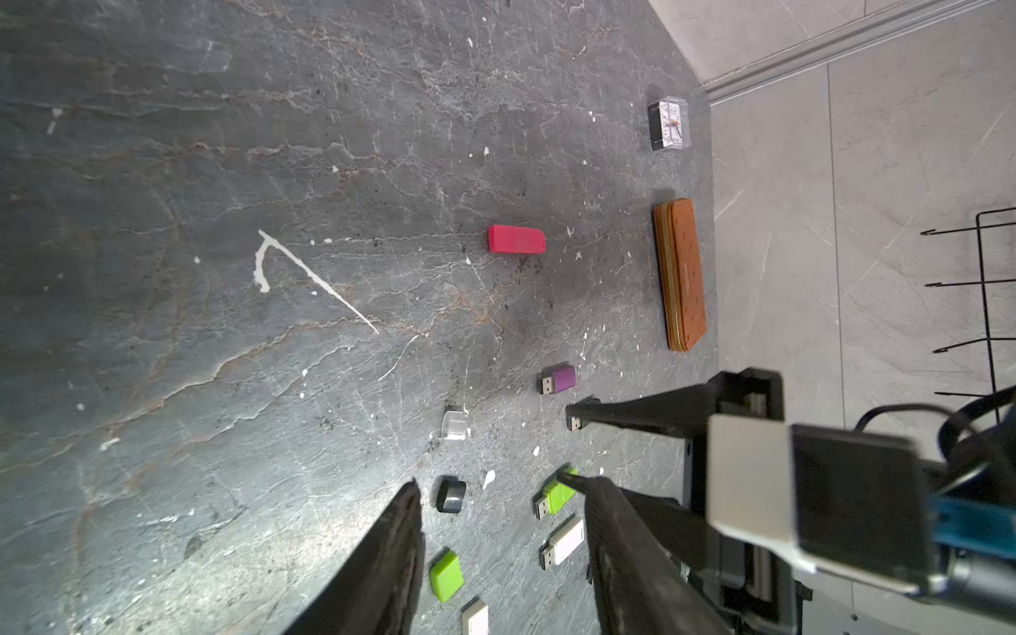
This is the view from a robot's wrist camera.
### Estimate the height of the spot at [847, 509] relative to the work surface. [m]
0.181

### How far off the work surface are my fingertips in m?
0.115

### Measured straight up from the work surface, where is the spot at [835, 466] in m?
0.179

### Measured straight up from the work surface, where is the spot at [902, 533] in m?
0.190

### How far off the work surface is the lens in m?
0.182

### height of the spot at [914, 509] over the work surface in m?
0.192

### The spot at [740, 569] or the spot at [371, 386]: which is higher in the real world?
spot at [740, 569]

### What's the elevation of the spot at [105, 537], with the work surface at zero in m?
0.000

